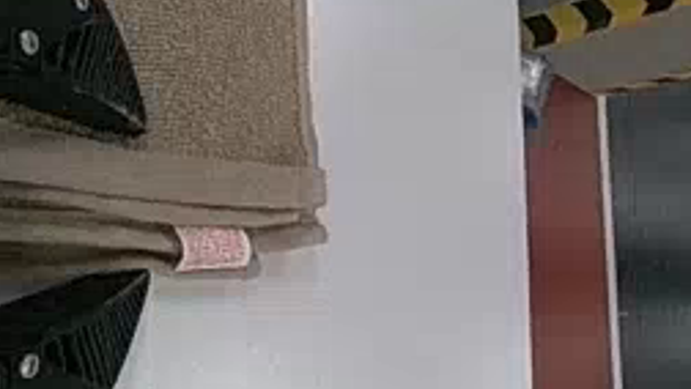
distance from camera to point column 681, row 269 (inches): 140.0
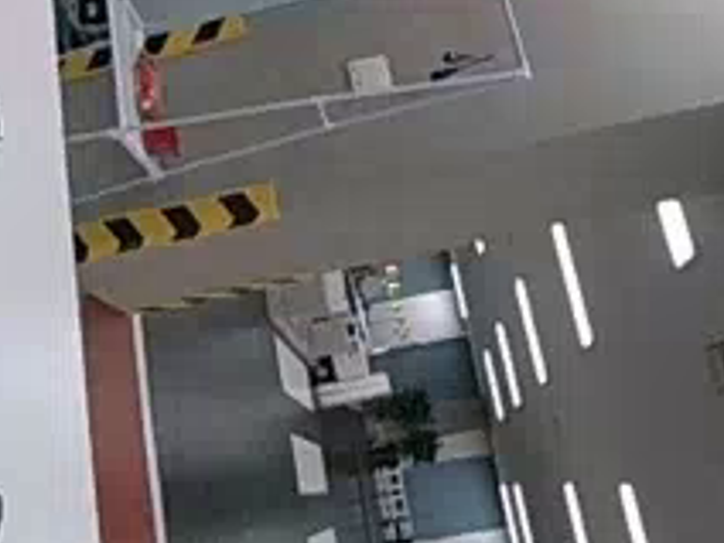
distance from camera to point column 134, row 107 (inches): 81.9
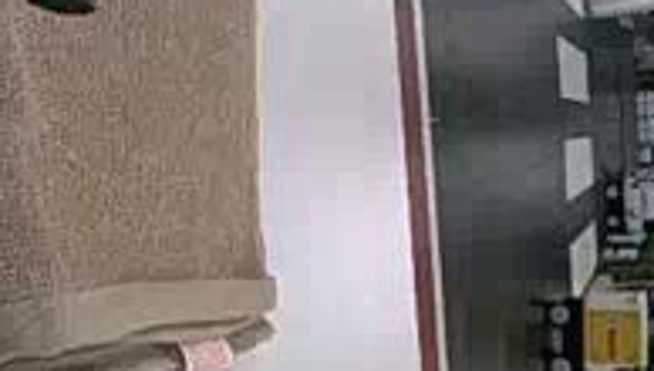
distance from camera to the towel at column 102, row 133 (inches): 10.1
